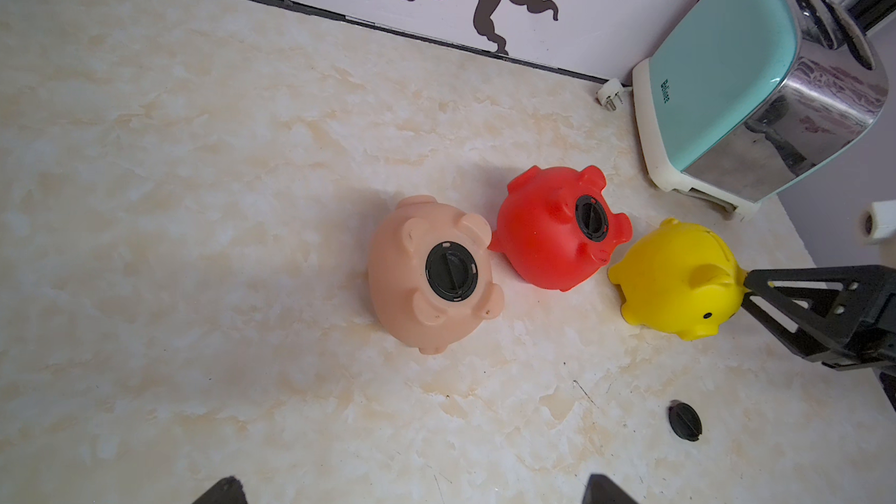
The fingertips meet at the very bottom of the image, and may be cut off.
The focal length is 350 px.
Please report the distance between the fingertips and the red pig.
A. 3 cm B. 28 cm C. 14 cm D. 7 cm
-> B.
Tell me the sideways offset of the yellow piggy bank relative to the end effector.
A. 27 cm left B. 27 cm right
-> B.
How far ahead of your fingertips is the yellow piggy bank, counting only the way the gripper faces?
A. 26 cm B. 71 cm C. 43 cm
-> A.
